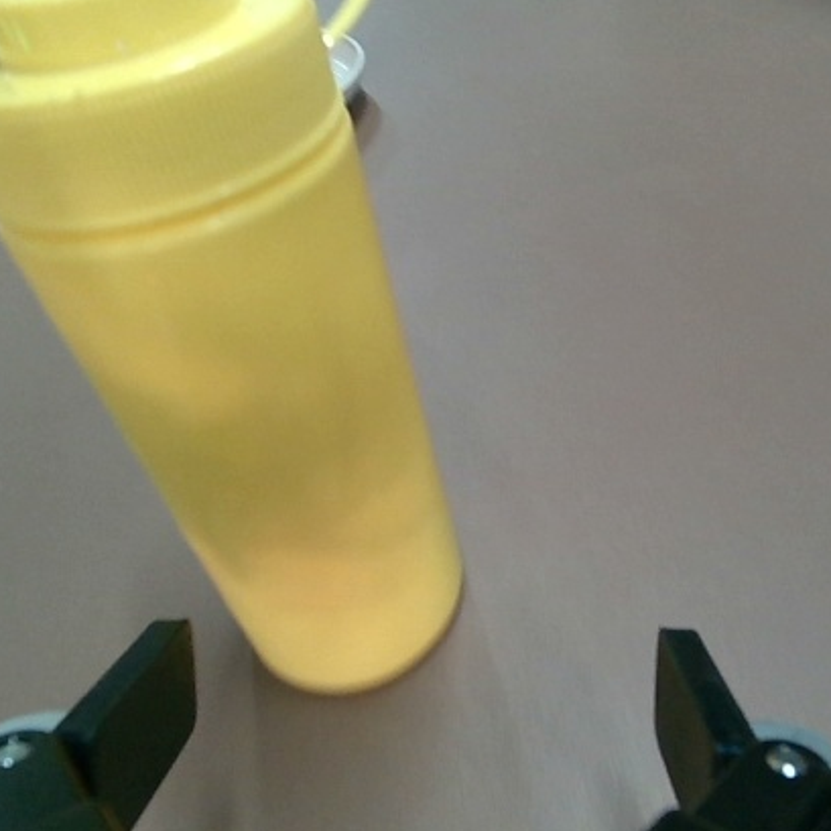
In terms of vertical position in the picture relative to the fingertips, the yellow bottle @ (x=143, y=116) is further up.
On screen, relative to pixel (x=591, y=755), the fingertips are higher.
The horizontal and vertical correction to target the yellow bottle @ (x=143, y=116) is 0.036 m to the left and 0.099 m up.
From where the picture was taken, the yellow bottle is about 0.106 m away.
